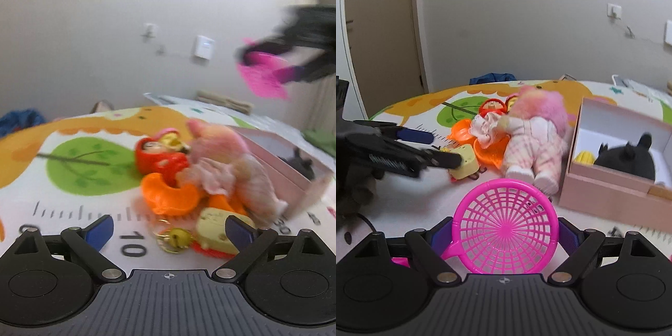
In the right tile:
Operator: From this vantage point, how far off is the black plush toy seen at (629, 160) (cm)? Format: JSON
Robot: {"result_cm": 17.5}
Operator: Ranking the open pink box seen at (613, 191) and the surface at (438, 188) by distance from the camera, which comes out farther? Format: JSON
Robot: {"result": "surface at (438, 188)"}
